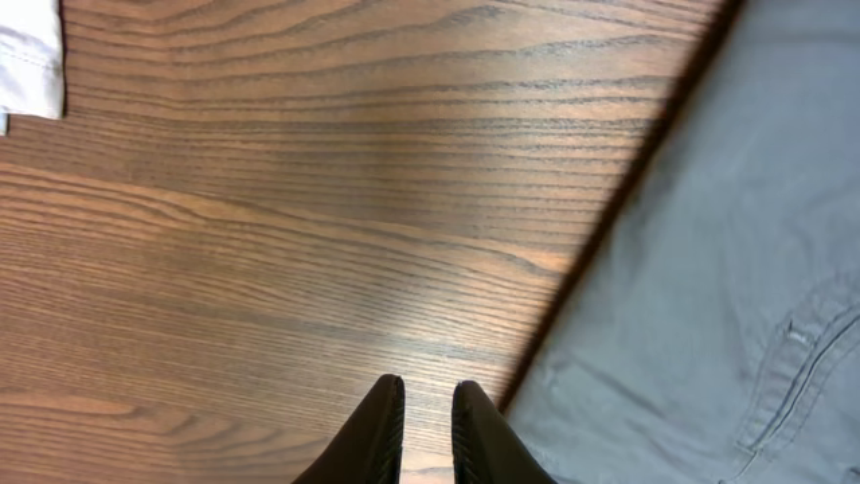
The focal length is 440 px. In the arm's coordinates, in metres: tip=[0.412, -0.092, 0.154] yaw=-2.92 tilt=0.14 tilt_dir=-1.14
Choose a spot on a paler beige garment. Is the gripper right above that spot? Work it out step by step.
Paler beige garment: at (31, 32)
Spot straight below the gripper: (439, 212)
Offset right in the image ≈ -0.202 m
Offset up in the image ≈ 0.092 m
Image right, in the arm's axes = (cos(yaw), sin(yaw)) = (cos(-2.92), sin(-2.92)) = (-0.976, -0.220)
Image up, in the arm's axes = (-sin(yaw), cos(yaw)) = (0.220, -0.976)
Move = offset right × image right + offset up × image up = -0.202 × (-0.976, -0.220) + 0.092 × (0.220, -0.976) = (0.217, -0.045) m
New position = tip + move = (0.412, -0.092) + (0.217, -0.045) = (0.629, -0.137) m
Distance to move = √(0.217² + (-0.045)²) = 0.222 m
Lined up (within 0.02 m)? 0.222 ≥ 0.02, so no
